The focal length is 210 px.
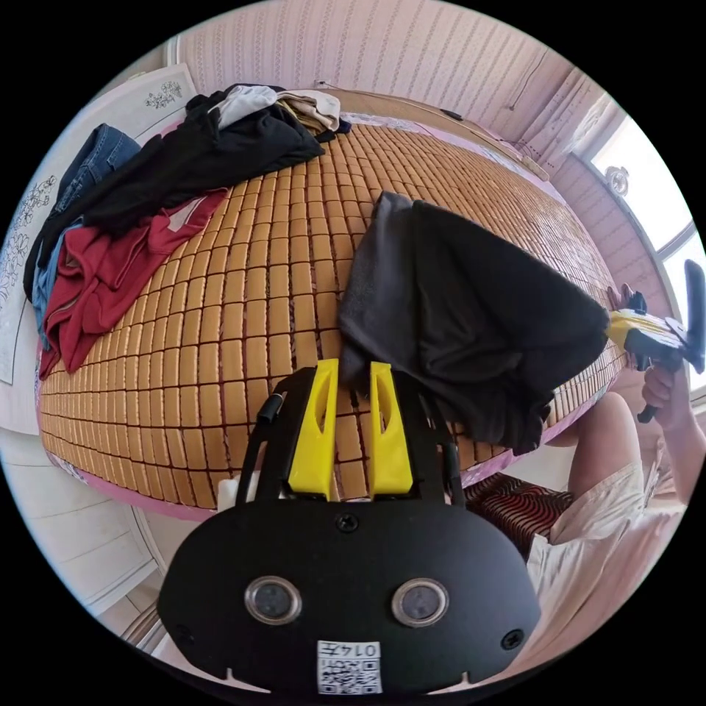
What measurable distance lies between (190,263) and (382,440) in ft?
0.867

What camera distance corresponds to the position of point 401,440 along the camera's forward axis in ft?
0.245

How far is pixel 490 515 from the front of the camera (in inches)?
12.37

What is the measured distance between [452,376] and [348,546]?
0.580 feet

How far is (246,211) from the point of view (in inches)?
8.14

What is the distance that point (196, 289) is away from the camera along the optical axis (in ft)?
0.567

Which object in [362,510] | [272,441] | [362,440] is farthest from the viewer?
[362,440]

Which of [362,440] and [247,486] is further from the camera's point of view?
[362,440]

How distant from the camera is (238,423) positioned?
0.157 metres

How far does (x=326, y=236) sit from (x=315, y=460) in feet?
0.729

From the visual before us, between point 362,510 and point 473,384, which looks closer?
point 362,510

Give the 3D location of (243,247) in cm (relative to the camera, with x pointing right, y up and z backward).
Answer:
(-12.3, 12.6, -19.0)

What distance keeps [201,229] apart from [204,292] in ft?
0.351

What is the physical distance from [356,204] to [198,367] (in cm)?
26.8

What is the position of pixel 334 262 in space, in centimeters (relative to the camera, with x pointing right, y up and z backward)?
(-2.1, 10.2, -20.0)

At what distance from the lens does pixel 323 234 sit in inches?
8.16

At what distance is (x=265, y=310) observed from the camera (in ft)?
0.590

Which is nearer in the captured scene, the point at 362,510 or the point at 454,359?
the point at 362,510

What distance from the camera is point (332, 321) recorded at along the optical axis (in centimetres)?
18.6

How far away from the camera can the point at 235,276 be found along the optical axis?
0.597 feet

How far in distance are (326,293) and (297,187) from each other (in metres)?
0.193

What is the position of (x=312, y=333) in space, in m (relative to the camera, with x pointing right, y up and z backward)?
(-0.037, 0.025, -0.181)

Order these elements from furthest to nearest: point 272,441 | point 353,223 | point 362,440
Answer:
point 353,223, point 362,440, point 272,441
